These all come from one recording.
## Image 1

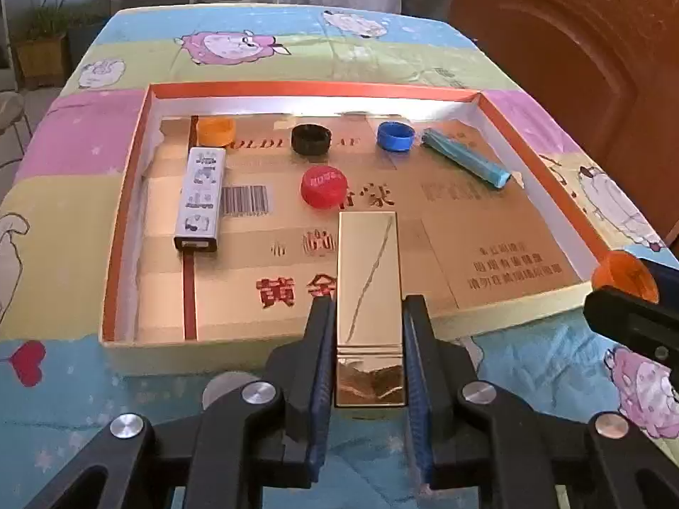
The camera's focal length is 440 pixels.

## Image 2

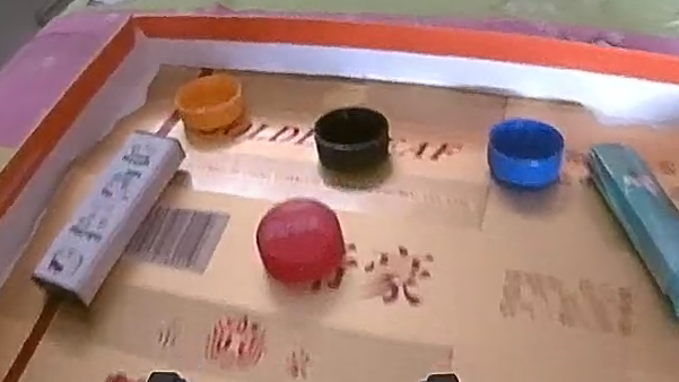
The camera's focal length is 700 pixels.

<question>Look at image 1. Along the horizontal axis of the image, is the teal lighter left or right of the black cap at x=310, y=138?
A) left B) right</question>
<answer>B</answer>
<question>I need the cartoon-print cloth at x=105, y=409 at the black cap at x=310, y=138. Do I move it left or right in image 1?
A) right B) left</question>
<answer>A</answer>
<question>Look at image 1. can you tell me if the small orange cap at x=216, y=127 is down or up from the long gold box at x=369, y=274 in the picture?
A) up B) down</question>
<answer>A</answer>
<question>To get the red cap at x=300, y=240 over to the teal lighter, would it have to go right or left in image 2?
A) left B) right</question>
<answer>B</answer>
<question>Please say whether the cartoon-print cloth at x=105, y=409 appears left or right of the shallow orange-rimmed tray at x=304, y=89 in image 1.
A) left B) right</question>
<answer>A</answer>
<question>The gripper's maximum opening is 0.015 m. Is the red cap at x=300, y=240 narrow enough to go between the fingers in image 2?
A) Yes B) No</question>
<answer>B</answer>
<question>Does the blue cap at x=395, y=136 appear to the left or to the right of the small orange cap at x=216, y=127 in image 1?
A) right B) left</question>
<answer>A</answer>
